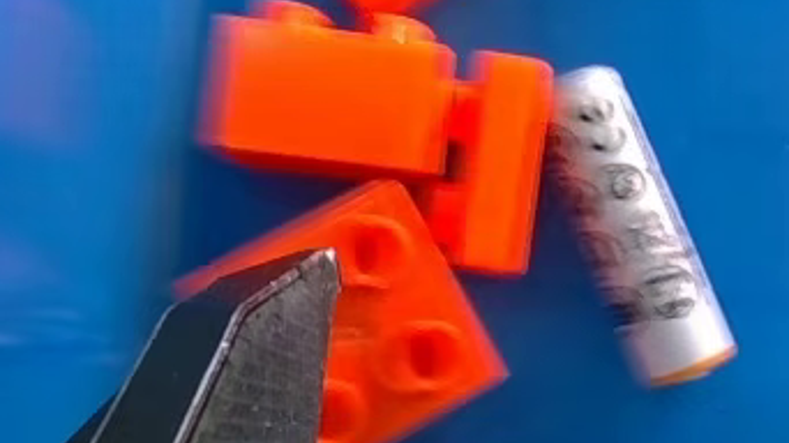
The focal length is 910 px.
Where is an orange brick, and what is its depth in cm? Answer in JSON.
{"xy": [504, 158], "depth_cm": 13.2}
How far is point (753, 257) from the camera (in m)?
0.15
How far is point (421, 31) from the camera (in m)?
0.13
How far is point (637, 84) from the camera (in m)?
0.15
